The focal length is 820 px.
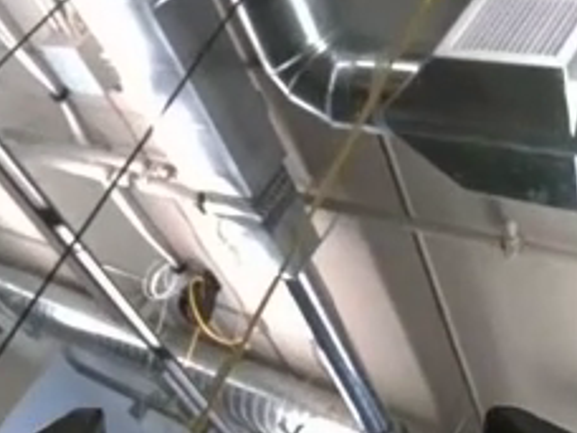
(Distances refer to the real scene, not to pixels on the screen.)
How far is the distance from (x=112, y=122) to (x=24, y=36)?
50.8cm

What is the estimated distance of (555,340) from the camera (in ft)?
11.33

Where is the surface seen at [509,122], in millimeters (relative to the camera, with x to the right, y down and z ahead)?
(562, -234, 2210)

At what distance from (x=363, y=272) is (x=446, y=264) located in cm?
47.6

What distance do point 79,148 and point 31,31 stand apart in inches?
26.48

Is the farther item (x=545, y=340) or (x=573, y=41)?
(x=545, y=340)

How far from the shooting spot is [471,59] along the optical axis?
84.44 inches

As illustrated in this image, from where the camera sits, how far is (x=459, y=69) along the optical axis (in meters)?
2.19

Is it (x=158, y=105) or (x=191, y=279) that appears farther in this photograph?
(x=191, y=279)

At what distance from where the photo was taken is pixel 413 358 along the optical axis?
414.3 cm

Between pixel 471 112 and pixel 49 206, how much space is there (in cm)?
270.8

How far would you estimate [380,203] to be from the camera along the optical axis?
3.47 metres

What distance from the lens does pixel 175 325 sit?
4734 mm

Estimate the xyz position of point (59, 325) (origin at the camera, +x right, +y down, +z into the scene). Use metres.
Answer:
(-1.538, 0.725, 5.344)

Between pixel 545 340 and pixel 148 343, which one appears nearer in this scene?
pixel 545 340

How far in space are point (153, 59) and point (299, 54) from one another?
53.6 centimetres

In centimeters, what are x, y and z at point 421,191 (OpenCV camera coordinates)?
(50.7, -9.0, 328.5)

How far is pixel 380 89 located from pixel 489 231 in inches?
41.31

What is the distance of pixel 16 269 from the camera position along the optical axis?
203.73 inches

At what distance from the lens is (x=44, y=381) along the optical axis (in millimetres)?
5314

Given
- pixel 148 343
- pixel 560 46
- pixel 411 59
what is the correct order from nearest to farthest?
pixel 560 46 < pixel 411 59 < pixel 148 343

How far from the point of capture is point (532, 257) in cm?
320.6

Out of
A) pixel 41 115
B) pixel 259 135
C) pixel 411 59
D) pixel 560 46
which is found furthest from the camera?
pixel 41 115
